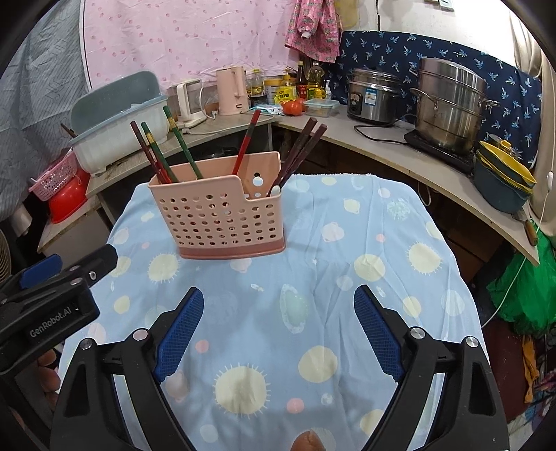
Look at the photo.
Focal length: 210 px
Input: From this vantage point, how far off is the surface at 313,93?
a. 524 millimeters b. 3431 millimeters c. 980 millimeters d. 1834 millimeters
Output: c. 980 millimeters
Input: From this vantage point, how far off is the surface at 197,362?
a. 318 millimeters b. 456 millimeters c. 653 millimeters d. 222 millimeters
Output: d. 222 millimeters
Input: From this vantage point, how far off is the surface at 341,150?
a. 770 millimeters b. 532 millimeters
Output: a. 770 millimeters
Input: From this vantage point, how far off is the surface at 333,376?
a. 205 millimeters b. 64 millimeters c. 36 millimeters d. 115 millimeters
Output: a. 205 millimeters
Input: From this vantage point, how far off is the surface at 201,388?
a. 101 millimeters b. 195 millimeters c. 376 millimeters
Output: b. 195 millimeters
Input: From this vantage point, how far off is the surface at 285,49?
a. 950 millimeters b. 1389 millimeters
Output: a. 950 millimeters
